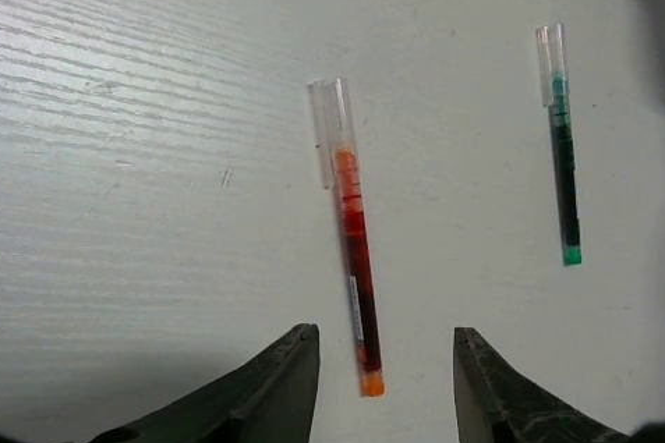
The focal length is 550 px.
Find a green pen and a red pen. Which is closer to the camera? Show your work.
Green pen: pixel (551, 55), depth ≈ 31.4 cm
Red pen: pixel (332, 107), depth ≈ 22.6 cm
Compare the depths: 22.6 < 31.4
Closer: red pen
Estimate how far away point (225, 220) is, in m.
0.21
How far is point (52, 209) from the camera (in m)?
0.17
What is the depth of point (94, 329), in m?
0.18
